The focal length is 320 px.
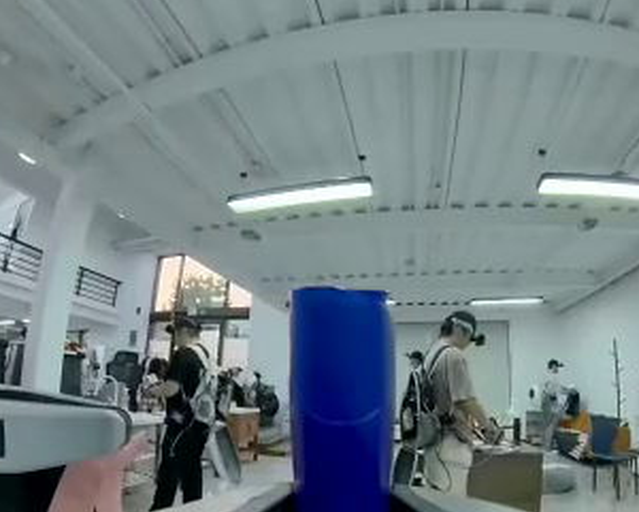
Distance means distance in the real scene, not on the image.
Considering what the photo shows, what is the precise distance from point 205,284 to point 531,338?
5720 millimetres

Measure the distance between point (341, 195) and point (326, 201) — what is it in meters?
0.753

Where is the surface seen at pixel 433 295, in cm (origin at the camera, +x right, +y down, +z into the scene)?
(175.1, 57.0, 474.2)

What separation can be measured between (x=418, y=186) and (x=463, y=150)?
57.1 cm

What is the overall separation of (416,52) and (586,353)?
5087 millimetres

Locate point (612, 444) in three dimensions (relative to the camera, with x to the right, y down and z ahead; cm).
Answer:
(314.5, 184.8, 222.7)

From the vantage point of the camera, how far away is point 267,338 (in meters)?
5.445

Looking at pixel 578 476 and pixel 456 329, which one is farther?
pixel 578 476

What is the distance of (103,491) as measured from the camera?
1088mm

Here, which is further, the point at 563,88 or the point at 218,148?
the point at 218,148

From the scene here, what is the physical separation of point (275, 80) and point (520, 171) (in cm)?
204.3

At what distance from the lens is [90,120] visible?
206.2cm

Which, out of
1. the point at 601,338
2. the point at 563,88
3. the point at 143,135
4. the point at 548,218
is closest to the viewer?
the point at 563,88

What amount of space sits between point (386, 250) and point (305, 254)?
1080 millimetres

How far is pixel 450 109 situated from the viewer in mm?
2065

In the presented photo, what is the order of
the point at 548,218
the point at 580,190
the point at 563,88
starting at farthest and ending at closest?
the point at 548,218, the point at 580,190, the point at 563,88

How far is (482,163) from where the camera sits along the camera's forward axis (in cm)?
248.1

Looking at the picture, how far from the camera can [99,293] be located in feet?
21.182

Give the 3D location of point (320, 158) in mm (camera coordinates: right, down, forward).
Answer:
(3, -793, 2664)

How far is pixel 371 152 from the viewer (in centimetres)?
255.9

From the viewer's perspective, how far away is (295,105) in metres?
2.179

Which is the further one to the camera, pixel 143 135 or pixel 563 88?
pixel 143 135

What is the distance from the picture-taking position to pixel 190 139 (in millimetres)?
2486
